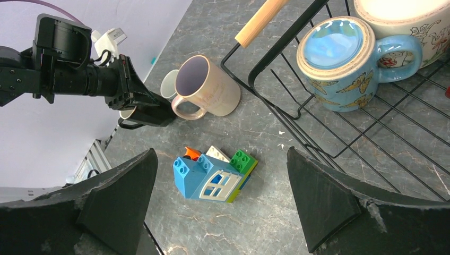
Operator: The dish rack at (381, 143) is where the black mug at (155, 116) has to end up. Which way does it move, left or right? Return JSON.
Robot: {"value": "right"}
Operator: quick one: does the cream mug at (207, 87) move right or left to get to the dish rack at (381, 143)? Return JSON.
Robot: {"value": "right"}
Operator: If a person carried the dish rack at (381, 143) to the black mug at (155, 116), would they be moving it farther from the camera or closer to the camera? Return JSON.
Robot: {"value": "farther"}
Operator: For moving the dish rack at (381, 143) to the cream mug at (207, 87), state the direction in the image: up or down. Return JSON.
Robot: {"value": "up"}
